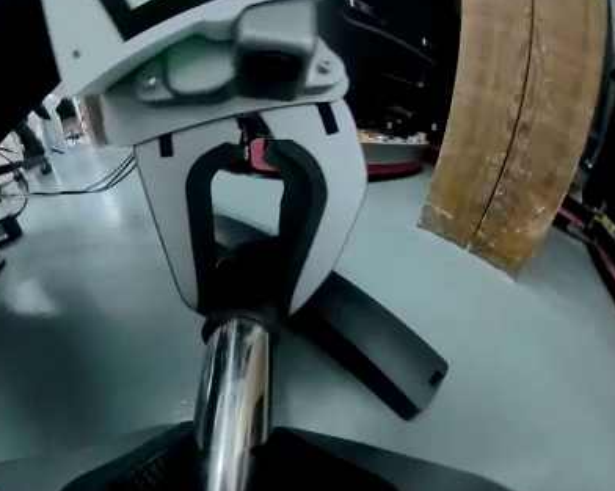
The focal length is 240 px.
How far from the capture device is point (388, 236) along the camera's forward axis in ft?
1.019

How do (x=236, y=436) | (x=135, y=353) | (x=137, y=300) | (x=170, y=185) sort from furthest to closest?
(x=137, y=300) → (x=135, y=353) → (x=170, y=185) → (x=236, y=436)

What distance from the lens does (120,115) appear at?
8.0 centimetres

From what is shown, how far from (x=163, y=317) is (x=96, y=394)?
7.9 centimetres

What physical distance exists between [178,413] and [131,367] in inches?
2.03

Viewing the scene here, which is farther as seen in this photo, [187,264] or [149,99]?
[187,264]

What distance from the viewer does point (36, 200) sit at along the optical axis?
1.355 feet

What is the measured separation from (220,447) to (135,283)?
7.38 inches

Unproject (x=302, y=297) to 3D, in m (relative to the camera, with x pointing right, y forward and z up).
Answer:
(-0.002, 0.128, -0.028)

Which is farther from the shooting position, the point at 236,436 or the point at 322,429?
the point at 322,429

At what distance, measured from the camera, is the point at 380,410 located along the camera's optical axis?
128mm

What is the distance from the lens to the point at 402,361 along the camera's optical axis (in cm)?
13.5

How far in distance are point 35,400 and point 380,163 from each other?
1.901ft

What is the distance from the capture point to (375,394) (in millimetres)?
136

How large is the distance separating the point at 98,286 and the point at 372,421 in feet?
0.871

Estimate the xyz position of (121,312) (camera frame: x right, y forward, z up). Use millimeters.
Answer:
(-155, 153, -51)

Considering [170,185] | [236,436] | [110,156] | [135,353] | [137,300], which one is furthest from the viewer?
[110,156]

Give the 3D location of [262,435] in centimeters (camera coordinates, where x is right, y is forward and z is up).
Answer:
(-1.4, 7.5, -7.6)

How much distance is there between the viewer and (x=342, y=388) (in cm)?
13.6

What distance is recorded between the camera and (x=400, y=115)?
491 millimetres

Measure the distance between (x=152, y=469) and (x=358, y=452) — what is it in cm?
6.7

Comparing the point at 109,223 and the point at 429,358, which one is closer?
the point at 429,358

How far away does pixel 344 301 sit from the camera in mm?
159
